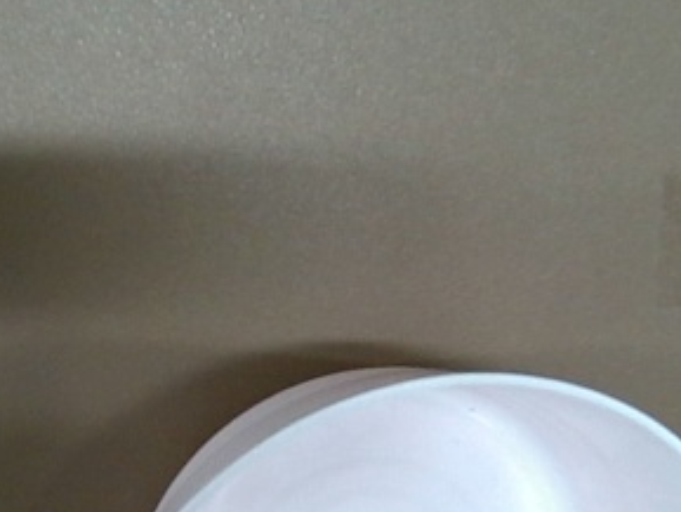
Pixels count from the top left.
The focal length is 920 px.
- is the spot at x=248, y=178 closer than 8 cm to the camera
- No.
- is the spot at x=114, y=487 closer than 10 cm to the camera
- No.
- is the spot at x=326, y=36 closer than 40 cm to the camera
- Yes.
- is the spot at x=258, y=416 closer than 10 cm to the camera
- No.
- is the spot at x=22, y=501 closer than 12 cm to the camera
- No.
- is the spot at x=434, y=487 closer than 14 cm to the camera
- No.
